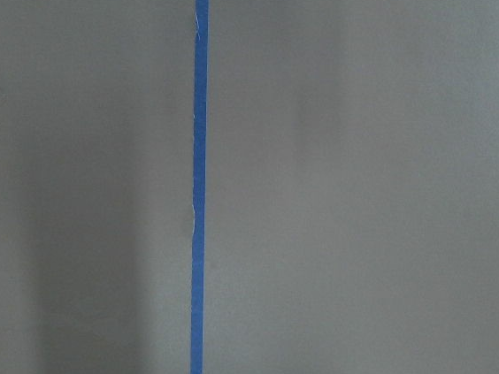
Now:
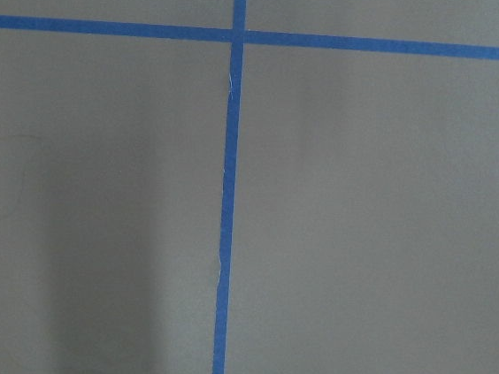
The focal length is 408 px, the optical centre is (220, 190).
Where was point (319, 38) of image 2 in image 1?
out of view
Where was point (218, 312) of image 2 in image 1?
[194, 263]
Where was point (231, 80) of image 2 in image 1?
[197, 19]
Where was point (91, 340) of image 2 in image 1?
[66, 297]
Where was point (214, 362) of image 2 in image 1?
[193, 314]
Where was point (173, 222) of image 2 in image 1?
[144, 171]
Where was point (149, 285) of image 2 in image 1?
[123, 237]
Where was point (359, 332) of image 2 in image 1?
[340, 279]
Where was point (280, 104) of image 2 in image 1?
[249, 44]
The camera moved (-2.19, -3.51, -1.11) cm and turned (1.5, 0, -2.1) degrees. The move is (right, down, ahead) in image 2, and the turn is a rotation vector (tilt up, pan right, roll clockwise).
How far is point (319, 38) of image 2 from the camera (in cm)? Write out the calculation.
Same point in image 1: out of view, so can't triangulate
Depth ≈ 32.9 cm
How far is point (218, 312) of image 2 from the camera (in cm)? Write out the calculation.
Same point in image 1: (194, 263)
Lens distortion: small
With the camera's turn undone = (194, 263) rotated by (-1.5, 0, 2.1) degrees = (191, 273)
Disparity in y = 273 − 312 = -39 px
Pixels from centre = 273 − 190 = 83 px
Depth = (focal length × move down − pixels from centre × move ahead) / disparity = (408 × (-3.51) − 83 × (-1.11)) / (-39) = (-1432.08 − (-92.13)) / (-39) = -1339.95 / (-39) = 34.4 cm
